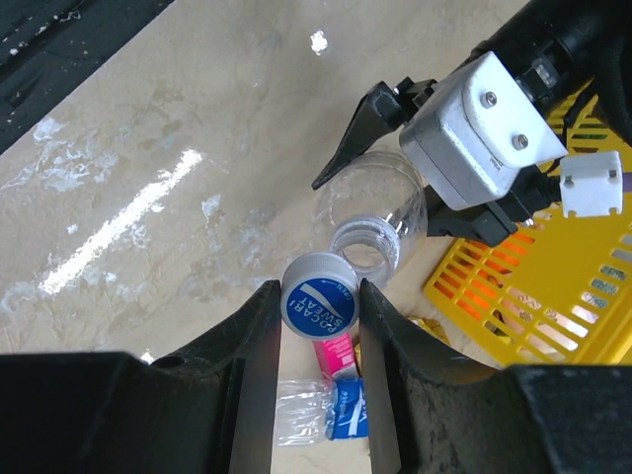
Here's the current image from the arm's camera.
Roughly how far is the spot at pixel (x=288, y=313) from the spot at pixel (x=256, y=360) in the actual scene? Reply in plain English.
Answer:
~4.8 cm
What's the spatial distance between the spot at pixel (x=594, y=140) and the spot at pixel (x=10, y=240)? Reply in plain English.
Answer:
My estimate is 58.5 cm.
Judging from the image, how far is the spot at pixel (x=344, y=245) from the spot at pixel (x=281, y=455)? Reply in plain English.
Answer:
It comes to 45.0 cm.
